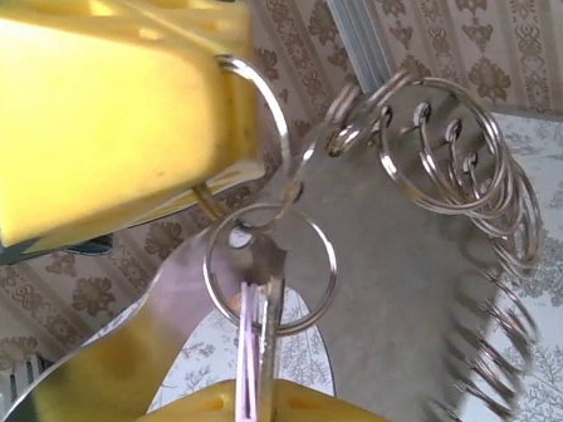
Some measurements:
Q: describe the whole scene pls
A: A close-up view shows several shiny metal loops in front of a smooth grey surface with a curved edge. A chunky yellow object fills the upper left, and more yellow parts sit at the bottom edge around a thin pale pink strip. Patterned brown and white surfaces are visible behind.
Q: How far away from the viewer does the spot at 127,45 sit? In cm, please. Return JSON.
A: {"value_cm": 5.9}
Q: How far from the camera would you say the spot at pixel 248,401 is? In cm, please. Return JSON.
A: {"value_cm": 6.5}
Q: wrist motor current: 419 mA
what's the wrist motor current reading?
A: 419 mA
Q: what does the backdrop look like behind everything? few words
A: Brown striped and white floral patterns
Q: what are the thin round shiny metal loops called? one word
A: Rings
